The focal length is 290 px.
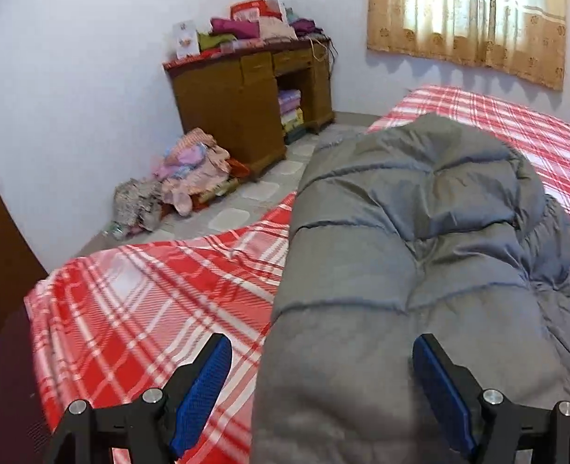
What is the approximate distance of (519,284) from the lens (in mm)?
126

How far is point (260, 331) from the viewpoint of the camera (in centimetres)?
20.7

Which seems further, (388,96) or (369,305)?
(388,96)

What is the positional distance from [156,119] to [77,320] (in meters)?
1.566

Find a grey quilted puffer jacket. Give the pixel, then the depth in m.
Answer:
(402,245), 0.166 m

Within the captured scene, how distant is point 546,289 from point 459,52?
204.7cm

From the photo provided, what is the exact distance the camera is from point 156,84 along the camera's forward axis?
4.629ft

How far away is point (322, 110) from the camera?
6.952ft

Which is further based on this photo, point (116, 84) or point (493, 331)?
point (116, 84)

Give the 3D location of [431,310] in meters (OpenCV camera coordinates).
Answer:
(0.071, 0.038, 0.123)

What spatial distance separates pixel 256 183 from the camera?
161.8 centimetres

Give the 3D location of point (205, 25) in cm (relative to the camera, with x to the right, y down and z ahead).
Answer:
(-50.5, -121.0, 132.2)

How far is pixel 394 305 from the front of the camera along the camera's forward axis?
12.9 cm

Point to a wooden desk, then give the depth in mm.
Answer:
(248,96), 1378 mm

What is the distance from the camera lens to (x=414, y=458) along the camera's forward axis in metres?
0.074

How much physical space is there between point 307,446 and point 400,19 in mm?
2268

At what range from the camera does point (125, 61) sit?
1.175 meters

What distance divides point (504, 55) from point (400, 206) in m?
2.096

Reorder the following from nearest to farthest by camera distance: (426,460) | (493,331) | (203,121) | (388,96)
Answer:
(426,460)
(493,331)
(203,121)
(388,96)
